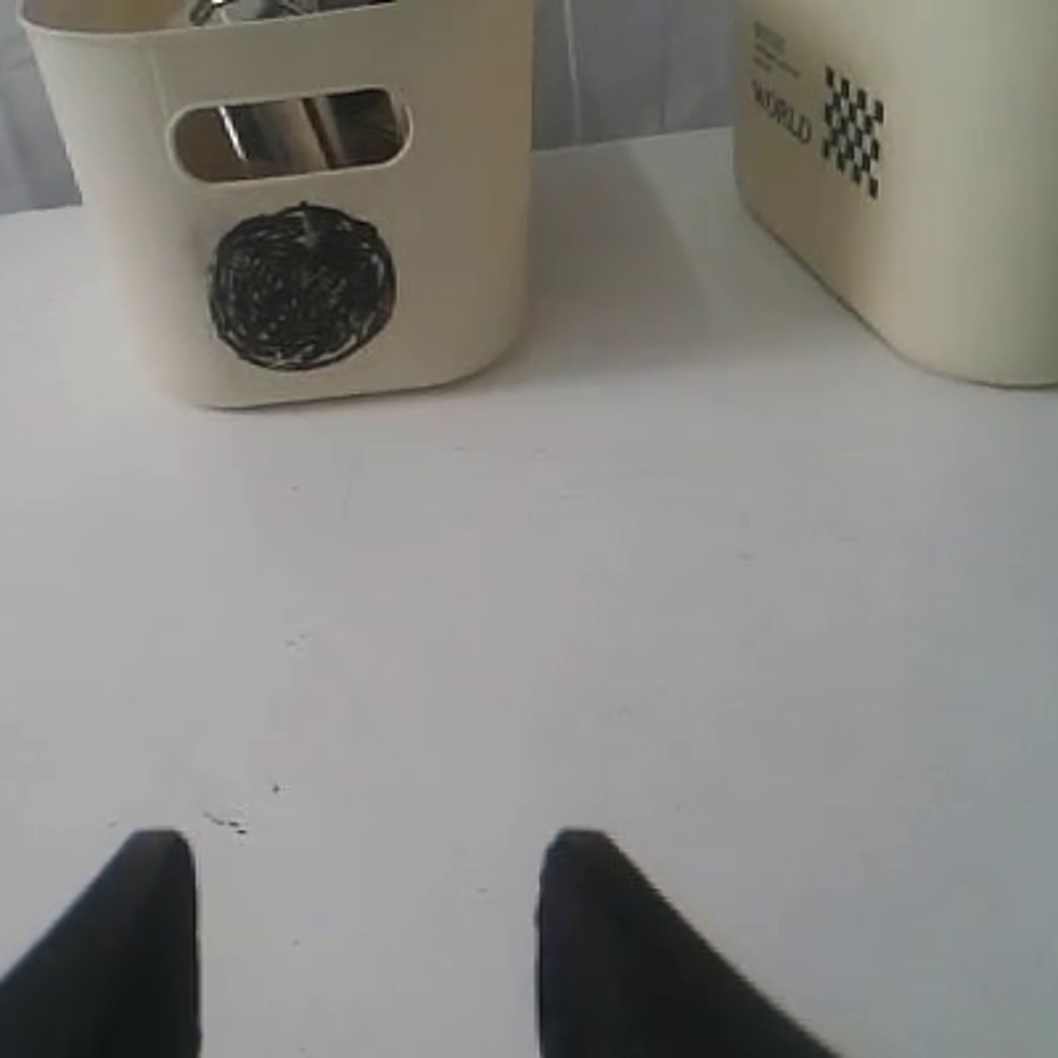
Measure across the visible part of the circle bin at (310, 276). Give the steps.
Physical size ≈ 15.6 cm
Edges: (85, 203), (527, 203)
Size in pixels = 527 - 85 = 442 px
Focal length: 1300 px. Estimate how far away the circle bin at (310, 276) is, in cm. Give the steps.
Depth = focal length × physical size / size in pixels = 1300 × 15.6 / 442 = 45.9 cm
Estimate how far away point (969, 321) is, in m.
0.439
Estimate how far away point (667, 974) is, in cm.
9.0
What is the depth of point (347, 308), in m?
0.466
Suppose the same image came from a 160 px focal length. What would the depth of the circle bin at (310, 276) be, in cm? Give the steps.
Depth = focal length × physical size / size in pixels = 160 × 15.6 / 442 = 5.6 cm
